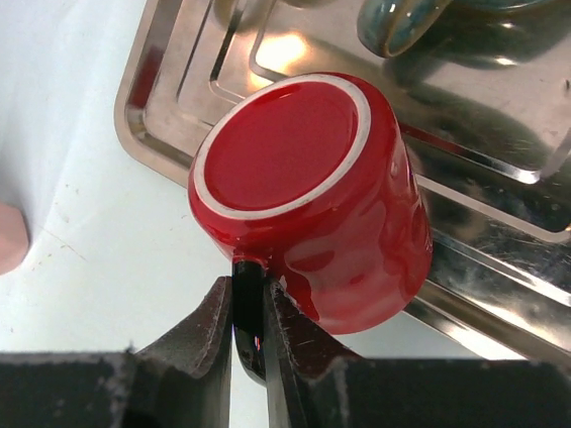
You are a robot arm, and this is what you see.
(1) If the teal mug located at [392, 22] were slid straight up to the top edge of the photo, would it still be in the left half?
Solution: No
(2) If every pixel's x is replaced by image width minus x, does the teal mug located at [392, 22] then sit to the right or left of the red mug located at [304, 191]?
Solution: Left
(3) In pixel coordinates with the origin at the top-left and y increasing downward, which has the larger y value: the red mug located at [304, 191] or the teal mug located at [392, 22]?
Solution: The red mug
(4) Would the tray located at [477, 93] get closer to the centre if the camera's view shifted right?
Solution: Yes
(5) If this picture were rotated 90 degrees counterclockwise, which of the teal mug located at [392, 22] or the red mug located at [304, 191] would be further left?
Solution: The teal mug
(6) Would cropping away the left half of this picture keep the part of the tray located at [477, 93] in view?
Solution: Yes
